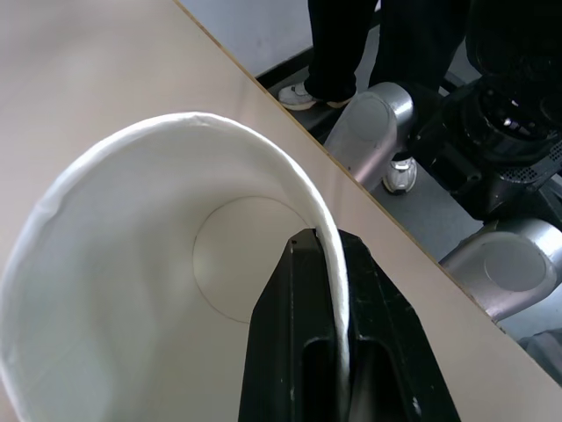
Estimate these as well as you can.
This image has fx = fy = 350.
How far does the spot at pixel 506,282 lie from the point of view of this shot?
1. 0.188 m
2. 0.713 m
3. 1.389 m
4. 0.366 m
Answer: 4
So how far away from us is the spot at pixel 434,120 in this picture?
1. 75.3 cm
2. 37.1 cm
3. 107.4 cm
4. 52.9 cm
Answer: 2
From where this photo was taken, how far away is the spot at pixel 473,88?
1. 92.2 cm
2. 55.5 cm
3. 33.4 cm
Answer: 3
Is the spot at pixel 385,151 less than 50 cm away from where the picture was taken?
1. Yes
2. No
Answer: 1
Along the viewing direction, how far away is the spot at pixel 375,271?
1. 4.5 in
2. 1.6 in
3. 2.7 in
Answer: 3
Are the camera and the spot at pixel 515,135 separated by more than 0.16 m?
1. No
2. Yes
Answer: 2
